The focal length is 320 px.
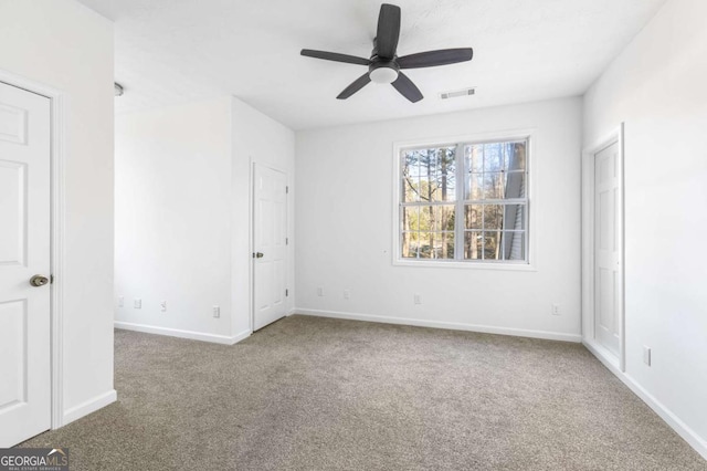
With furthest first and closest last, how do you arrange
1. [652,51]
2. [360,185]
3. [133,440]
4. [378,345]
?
[360,185] > [378,345] > [652,51] > [133,440]

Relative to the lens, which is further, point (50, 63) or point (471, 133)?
point (471, 133)

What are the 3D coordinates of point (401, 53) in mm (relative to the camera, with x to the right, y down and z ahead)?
(403, -1522, 2695)

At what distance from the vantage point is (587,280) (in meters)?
3.46

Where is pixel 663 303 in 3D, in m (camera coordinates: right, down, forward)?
(2.07, 0.45, 2.15)

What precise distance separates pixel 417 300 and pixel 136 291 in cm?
348

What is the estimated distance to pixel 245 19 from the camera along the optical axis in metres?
2.27

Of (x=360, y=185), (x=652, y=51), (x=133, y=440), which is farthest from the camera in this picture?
(x=360, y=185)

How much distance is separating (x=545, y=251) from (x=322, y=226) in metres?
2.84

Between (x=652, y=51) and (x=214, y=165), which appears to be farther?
(x=214, y=165)

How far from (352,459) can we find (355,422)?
34 centimetres

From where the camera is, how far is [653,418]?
212 cm

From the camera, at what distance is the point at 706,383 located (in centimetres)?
177

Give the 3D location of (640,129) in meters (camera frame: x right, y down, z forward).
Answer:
(2.14, -0.79, 2.40)

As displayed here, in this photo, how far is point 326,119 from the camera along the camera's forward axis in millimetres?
4293

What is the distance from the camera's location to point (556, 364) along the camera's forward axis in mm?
2988

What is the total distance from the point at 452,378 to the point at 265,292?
2472mm

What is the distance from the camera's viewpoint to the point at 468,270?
3992 millimetres

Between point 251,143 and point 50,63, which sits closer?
point 50,63

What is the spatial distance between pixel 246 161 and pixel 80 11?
1.86m

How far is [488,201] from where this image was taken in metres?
3.99

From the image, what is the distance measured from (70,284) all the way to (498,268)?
13.1ft

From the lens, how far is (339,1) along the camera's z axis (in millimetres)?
2082
